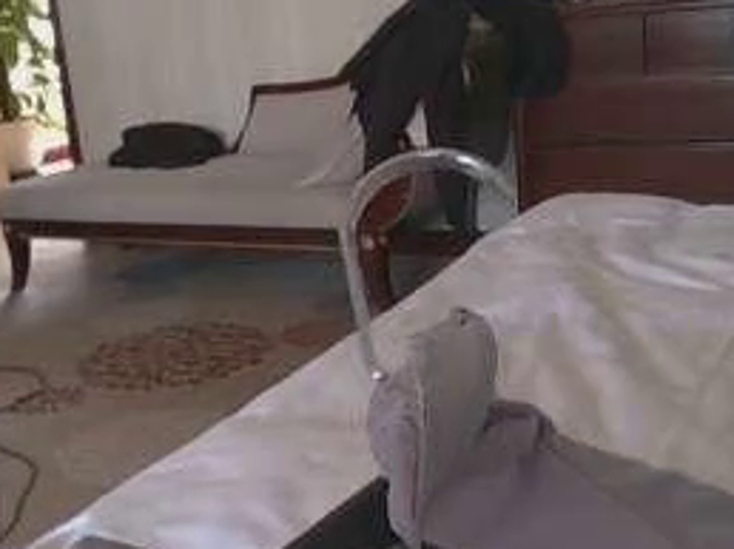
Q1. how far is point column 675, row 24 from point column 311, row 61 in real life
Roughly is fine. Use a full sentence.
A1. Going straight from point column 311, row 61 to point column 675, row 24 covers 1.5 metres.

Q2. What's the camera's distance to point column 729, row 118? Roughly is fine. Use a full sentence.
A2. Measured from the camera, point column 729, row 118 is 3.1 metres away.

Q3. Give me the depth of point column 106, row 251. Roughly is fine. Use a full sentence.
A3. The photo places point column 106, row 251 at a depth of 4.7 metres.

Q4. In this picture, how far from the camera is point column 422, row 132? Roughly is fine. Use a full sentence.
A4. The camera's distance to point column 422, row 132 comes out to 3.2 metres.

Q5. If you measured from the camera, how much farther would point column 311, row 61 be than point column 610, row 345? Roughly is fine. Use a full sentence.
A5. The depth of point column 311, row 61 minus the depth of point column 610, row 345 comes out to 3.1 metres.

